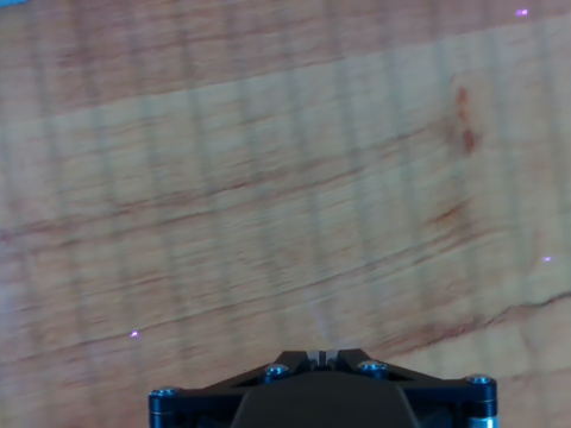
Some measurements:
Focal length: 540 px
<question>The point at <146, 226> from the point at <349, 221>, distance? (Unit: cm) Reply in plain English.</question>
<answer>Taking depth into account, the point at <146, 226> and the point at <349, 221> are 16.6 cm apart.</answer>
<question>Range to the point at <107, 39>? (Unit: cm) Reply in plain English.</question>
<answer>In this image, the depth of the point at <107, 39> is roughly 45.0 cm.</answer>
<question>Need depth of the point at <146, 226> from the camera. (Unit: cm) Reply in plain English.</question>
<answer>Seen from the camera, the point at <146, 226> lies at a depth of 45.1 cm.</answer>
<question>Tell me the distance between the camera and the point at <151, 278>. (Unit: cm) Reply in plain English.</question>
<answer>The estimated depth of the point at <151, 278> from the camera is 45.2 cm.</answer>
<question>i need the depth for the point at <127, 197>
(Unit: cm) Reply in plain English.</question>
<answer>The camera's distance to the point at <127, 197> comes out to 45.2 cm.</answer>
